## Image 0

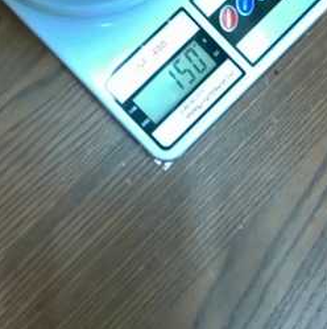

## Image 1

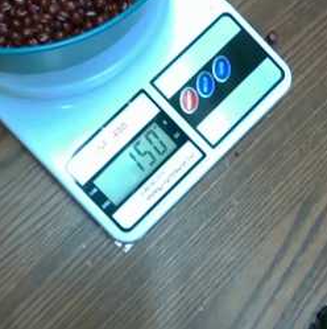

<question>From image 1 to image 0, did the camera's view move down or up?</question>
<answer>down</answer>
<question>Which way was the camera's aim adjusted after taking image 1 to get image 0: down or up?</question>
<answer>down</answer>
